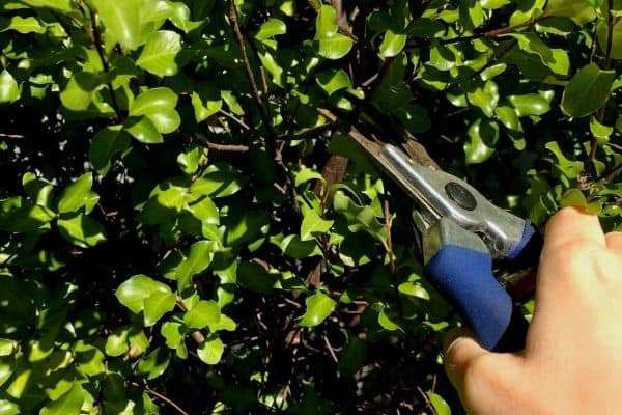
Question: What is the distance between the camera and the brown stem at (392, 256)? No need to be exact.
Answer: The brown stem at (392, 256) has a depth from the camera of 22 inches.

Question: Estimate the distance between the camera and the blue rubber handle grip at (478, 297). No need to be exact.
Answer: Looking through the camera, the blue rubber handle grip at (478, 297) is about 19 inches away.

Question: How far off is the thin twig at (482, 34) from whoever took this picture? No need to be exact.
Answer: The camera is separated from the thin twig at (482, 34) by 21 inches.

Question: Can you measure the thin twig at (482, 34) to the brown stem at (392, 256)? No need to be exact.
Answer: The distance of the thin twig at (482, 34) from the brown stem at (392, 256) is about 5 inches.

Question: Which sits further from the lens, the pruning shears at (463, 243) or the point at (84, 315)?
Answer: When the point at (84, 315) and the pruning shears at (463, 243) are compared by camera distance, the farther is the point at (84, 315).

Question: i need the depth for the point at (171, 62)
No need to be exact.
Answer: The point at (171, 62) has a depth from the camera of 19 inches.

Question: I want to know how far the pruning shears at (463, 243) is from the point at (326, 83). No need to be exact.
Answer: The pruning shears at (463, 243) and the point at (326, 83) are 5 inches apart.

